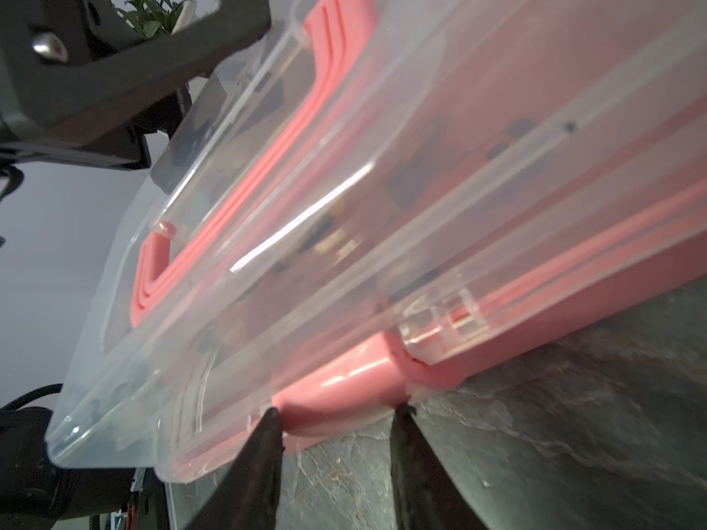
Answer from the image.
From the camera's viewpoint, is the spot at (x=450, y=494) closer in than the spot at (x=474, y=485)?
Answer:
yes
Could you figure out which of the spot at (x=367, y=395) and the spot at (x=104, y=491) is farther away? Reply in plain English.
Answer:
For the spot at (x=367, y=395) versus the spot at (x=104, y=491), the deeper object is the spot at (x=104, y=491).
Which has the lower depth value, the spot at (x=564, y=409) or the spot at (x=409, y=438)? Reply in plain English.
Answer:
Of the two, the spot at (x=564, y=409) and the spot at (x=409, y=438), the one nearest the camera is the spot at (x=409, y=438).
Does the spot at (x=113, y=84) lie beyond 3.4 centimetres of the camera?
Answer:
yes
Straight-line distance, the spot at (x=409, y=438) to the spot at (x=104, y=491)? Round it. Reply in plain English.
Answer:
The estimated distance from the spot at (x=104, y=491) to the spot at (x=409, y=438) is 36 centimetres.
